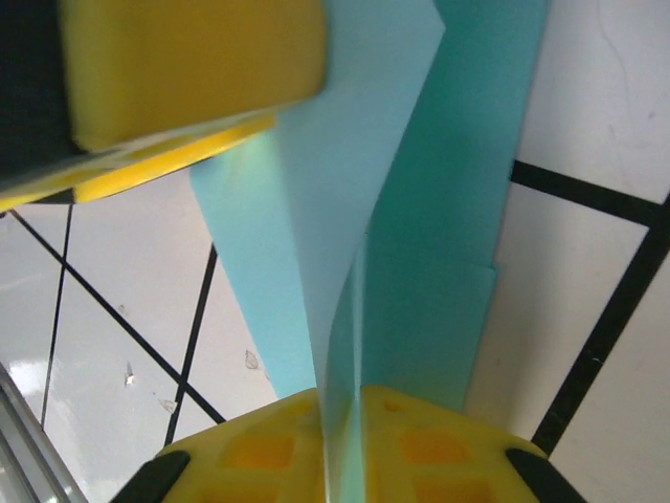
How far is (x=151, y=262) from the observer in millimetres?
150

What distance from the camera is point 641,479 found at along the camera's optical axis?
2.71 inches

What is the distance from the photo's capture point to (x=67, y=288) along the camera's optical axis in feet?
0.63

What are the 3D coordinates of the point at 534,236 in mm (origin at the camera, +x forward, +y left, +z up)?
(76, -37, 4)

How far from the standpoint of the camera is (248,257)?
0.390ft

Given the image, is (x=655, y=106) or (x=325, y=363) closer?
(x=655, y=106)

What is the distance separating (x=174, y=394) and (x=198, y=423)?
0.050 ft

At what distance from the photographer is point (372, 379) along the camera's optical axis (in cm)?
9.6

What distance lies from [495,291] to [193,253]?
9.6cm

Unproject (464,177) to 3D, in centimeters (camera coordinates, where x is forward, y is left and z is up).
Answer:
(8.1, -2.6, 1.5)

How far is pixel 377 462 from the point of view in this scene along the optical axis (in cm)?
6.2

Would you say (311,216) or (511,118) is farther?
(311,216)

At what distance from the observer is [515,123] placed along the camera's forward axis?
0.08m

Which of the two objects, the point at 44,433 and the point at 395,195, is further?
the point at 44,433

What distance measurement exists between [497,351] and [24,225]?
9.62 inches

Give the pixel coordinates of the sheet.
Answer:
[345, 157]

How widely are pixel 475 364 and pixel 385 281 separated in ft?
0.08

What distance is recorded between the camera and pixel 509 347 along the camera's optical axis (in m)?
0.08
